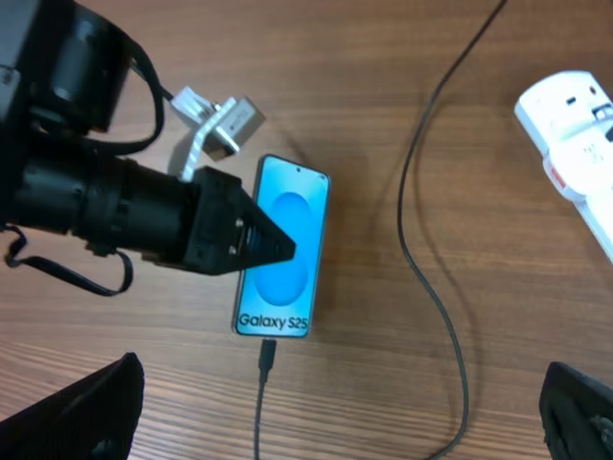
spatial distance point (83, 398) to point (142, 266) (inches):
15.9
point (142, 266) camera depth (inches):
18.0
camera-to-point (328, 26) distance (inches):
17.2
